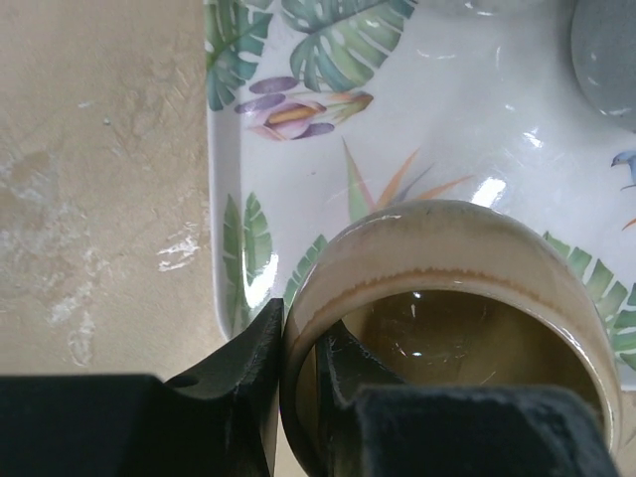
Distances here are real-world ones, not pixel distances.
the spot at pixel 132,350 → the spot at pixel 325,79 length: 17.5 cm
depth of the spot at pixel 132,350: 21.1 cm
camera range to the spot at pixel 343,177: 18.9 cm
